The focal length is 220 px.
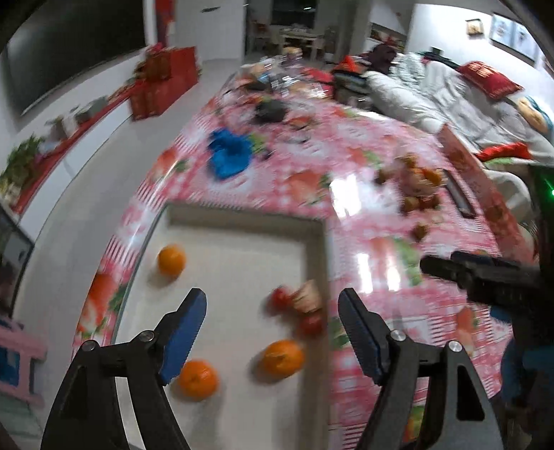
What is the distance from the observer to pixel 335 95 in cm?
85.7

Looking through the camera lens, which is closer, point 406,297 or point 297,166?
point 406,297

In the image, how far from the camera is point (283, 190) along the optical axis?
336 millimetres

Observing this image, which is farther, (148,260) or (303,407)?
(148,260)

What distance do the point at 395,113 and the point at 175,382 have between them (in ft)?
6.64

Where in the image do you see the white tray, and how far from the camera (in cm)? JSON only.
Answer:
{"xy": [241, 220], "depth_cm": 26.9}

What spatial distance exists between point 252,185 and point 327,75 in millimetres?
1562

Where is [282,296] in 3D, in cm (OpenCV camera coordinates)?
(0.6, 7.0, 21.0)

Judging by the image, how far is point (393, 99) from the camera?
147.6 centimetres

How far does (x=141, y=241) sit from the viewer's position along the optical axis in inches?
9.87

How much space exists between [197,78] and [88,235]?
2.48 metres

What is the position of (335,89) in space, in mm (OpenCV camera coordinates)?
(275, -633, 850)

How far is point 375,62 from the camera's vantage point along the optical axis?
187.8cm

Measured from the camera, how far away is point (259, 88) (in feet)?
2.45

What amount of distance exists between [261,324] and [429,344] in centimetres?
21.7

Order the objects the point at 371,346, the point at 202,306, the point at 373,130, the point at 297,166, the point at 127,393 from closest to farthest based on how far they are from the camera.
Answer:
the point at 371,346, the point at 202,306, the point at 127,393, the point at 297,166, the point at 373,130

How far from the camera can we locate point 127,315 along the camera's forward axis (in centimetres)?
17.5

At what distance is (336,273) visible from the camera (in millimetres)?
255
